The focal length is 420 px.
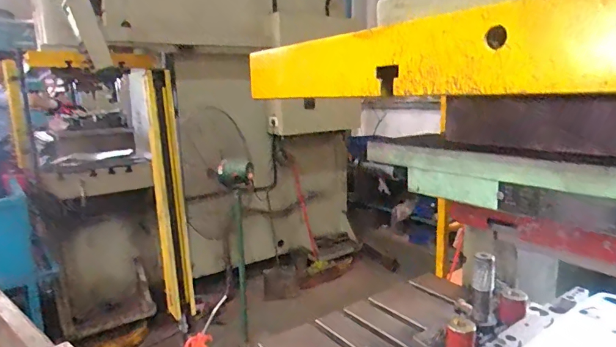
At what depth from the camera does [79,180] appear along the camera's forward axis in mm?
2238

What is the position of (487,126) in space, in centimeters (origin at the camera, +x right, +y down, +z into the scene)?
(27.9, -7.4, 65.8)

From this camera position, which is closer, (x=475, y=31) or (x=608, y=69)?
(x=608, y=69)

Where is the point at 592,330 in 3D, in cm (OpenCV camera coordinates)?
(49.7, 27.4, 74.1)

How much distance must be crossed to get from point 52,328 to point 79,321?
15.3cm

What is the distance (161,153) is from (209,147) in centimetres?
159.7

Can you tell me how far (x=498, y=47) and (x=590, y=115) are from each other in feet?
0.734

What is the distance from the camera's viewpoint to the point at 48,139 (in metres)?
2.397

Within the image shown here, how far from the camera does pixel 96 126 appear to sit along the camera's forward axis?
8.136ft

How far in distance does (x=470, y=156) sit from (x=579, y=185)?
0.143 meters

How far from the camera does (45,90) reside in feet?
7.395

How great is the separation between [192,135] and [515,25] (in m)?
2.158

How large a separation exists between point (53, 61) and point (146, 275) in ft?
4.452

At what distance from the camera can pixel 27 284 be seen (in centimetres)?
208.3

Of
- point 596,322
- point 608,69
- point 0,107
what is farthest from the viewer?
point 0,107

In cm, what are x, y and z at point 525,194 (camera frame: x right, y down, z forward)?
(27.9, 2.7, 54.5)

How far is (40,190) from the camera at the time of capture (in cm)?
208.6

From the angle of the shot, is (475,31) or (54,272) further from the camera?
(54,272)

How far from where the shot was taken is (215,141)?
2.510 m

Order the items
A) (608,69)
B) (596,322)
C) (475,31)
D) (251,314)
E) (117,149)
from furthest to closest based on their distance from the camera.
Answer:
1. (251,314)
2. (117,149)
3. (596,322)
4. (475,31)
5. (608,69)

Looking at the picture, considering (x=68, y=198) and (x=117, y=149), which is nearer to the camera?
(x=68, y=198)

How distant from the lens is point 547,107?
59.3cm

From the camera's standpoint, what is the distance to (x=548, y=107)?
592mm
